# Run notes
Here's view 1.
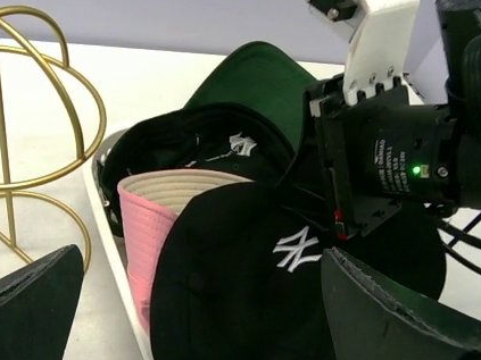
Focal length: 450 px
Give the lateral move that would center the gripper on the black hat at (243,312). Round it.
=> 2 centimeters right
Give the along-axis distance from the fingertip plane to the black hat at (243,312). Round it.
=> 6 centimeters
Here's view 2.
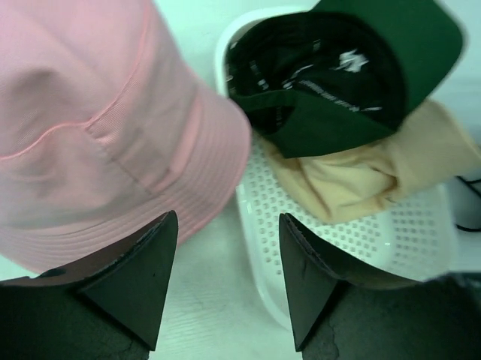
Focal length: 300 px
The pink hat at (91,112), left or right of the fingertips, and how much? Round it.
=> 6 centimeters left
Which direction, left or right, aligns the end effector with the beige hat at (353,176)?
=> right
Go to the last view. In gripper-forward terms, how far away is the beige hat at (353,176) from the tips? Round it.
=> 14 centimeters
